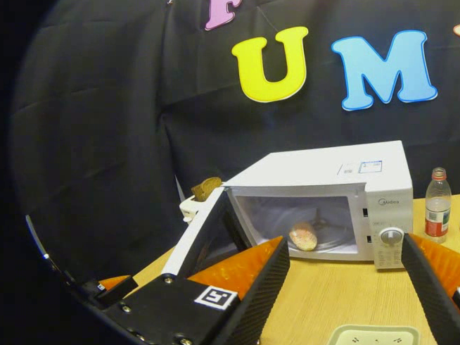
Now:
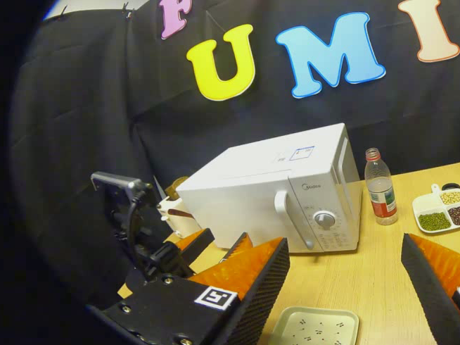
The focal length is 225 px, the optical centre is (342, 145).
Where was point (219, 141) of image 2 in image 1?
[256, 144]
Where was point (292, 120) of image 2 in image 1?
[339, 132]
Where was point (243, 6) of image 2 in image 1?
[299, 8]
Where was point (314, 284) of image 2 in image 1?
[365, 301]
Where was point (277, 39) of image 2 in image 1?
[333, 47]
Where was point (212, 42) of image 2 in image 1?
[262, 40]
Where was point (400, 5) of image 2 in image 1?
[456, 29]
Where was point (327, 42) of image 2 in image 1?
[383, 57]
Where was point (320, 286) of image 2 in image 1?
[373, 303]
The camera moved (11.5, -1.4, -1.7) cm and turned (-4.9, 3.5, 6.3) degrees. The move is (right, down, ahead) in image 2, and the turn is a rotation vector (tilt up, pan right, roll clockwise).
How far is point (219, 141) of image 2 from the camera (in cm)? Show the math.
In image 1: (256, 144)
Lens distortion: too large to triangulate
Depth by eye ≈ 84.8 cm
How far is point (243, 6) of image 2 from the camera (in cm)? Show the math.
In image 1: (299, 8)
Lens distortion: too large to triangulate
Depth by eye ≈ 67.8 cm
